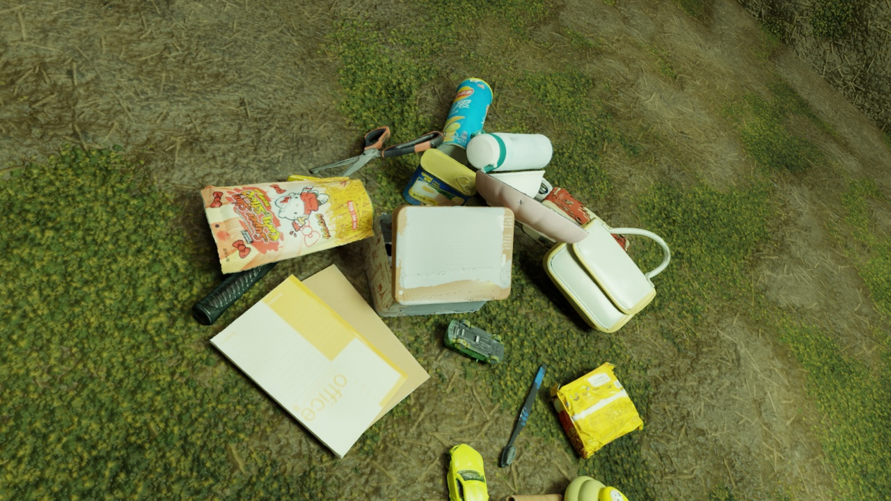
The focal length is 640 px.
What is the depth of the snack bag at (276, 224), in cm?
84.3
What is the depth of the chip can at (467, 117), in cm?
115.7
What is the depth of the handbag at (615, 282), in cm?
102.1
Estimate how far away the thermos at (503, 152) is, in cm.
112.2
